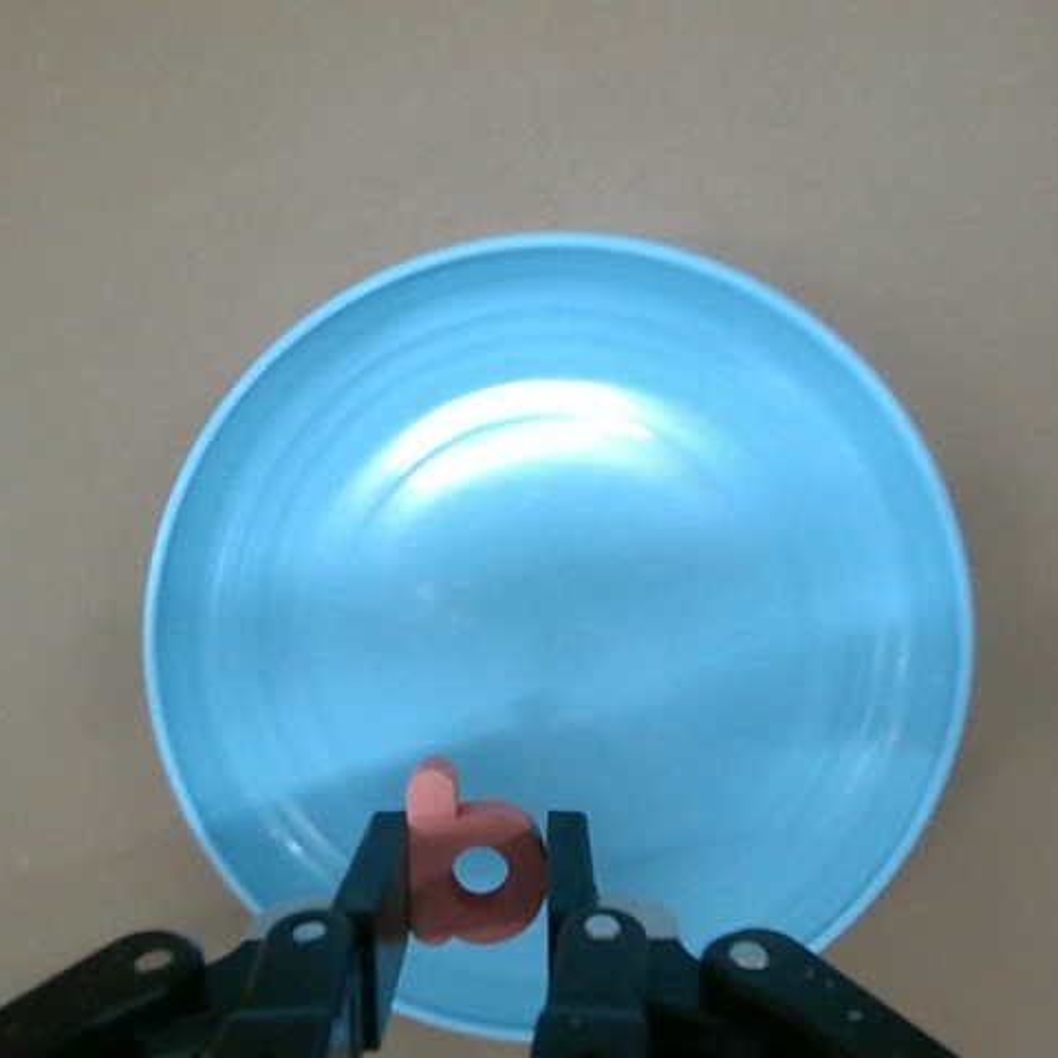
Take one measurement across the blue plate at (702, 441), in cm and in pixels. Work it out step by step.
Actual size ≈ 19.4 cm
Opposite edges: (152, 563), (970, 613)
Size in pixels = √((970 - 152)² + (613 - 563)²) = 820 px
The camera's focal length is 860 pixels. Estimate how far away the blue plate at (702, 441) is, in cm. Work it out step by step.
Distance = focal length · actual size / size in pixels = 860 · 19.4 / 820 = 20.3 cm
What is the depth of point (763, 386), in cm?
20.9
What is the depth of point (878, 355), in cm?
22.1
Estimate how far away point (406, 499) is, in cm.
21.9
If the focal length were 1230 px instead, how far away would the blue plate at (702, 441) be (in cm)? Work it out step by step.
Distance = focal length · actual size / size in pixels = 1230 · 19.4 / 820 = 29.1 cm
